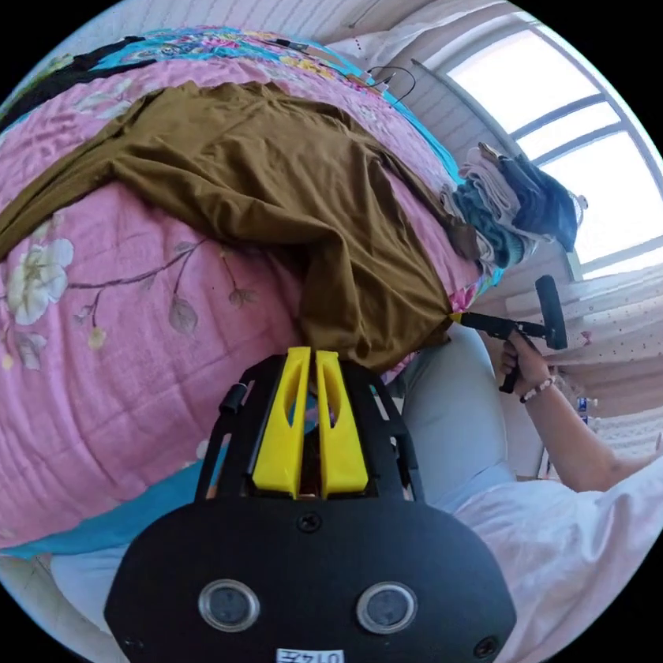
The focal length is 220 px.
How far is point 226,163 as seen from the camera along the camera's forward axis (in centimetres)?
23.2

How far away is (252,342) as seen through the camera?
0.210m

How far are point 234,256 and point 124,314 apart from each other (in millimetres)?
125

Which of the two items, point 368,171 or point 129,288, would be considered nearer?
point 129,288

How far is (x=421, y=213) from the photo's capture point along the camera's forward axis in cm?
45.6

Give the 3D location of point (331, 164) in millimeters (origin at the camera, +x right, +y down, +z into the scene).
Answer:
(5, -284, 321)

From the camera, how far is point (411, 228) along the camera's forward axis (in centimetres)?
38.6

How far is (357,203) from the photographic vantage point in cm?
32.5

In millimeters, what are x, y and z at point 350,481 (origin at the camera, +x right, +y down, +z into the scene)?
(7, 45, 59)

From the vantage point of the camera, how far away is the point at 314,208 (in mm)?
280

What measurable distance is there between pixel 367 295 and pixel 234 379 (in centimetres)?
19.7

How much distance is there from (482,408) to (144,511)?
54.0cm

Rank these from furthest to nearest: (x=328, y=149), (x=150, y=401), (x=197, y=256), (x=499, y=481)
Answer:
(x=328, y=149)
(x=499, y=481)
(x=197, y=256)
(x=150, y=401)

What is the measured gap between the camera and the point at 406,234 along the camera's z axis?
1.230ft

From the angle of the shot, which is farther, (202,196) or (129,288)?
(202,196)

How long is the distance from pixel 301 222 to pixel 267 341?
125mm

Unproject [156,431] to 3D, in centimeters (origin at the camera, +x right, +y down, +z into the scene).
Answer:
(-15.6, 8.7, 14.8)

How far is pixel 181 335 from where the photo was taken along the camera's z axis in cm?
17.3

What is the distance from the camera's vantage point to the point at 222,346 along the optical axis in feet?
0.635

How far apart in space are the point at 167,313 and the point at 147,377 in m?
0.061

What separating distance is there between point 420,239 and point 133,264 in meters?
0.469

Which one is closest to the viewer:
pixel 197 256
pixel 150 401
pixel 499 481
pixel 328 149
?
pixel 150 401

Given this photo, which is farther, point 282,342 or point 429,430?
point 429,430
